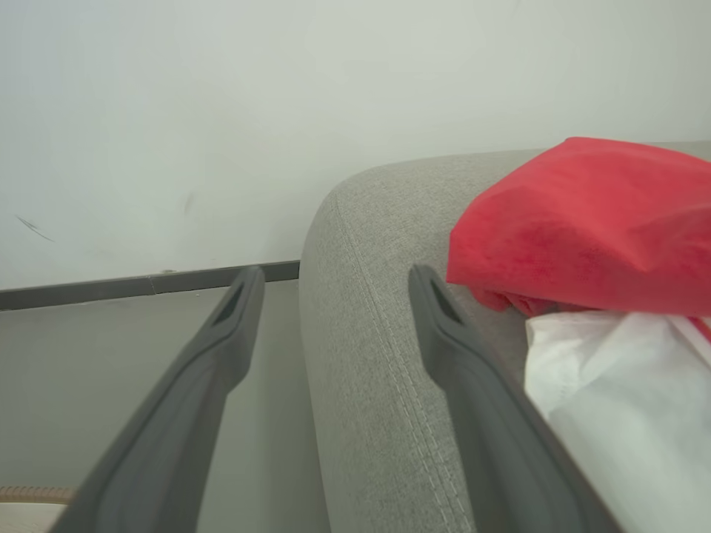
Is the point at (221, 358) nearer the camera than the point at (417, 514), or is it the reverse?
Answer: the point at (221, 358)
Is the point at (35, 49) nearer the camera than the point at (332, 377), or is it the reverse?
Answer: the point at (332, 377)
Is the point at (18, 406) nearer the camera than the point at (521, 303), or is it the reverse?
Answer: the point at (521, 303)
